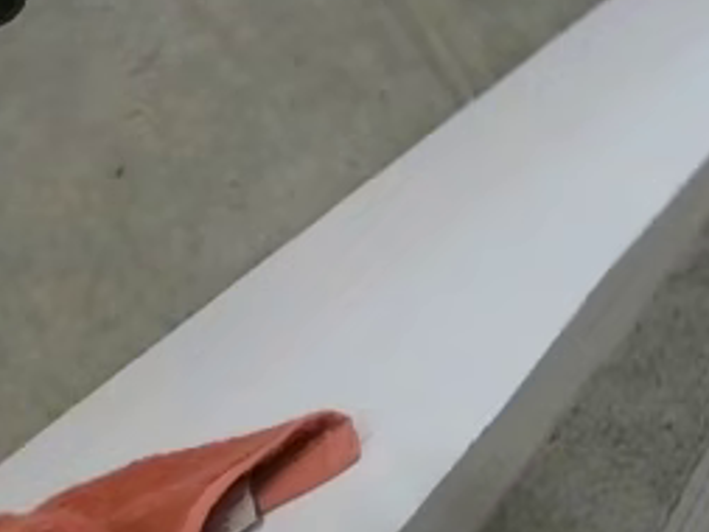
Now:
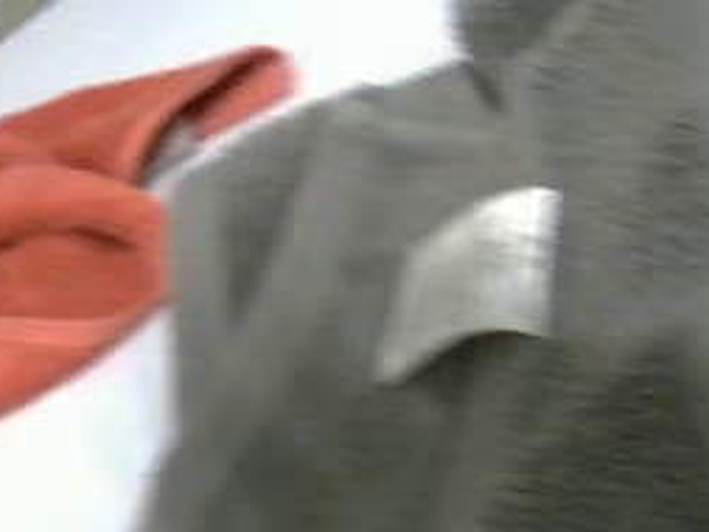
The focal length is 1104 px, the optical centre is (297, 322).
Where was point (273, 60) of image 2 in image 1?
[341, 426]
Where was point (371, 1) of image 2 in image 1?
[439, 359]
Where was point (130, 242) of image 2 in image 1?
out of view
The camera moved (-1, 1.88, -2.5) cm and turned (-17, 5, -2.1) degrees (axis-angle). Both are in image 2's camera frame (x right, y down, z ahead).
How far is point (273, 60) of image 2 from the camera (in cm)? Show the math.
In image 1: (341, 426)
Lens distortion: small
With the camera's turn undone = (341, 426) rotated by (17, -5, 2.1) degrees = (246, 95)
Disparity in y = 95 - 60 = 35 px
Pixels from centre = 95 - 322 = -227 px
Depth = (focal length * move down - pixels from centre * move ahead) / disparity = (1104 * 1.88 - (-227) * (-2.5)) / 35 = (2075.52 - 567.5) / 35 = 1508.02 / 35 = 43.1 cm
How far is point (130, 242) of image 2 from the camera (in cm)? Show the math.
In image 1: out of view, so can't triangulate
Estimated depth ≈ 38.7 cm
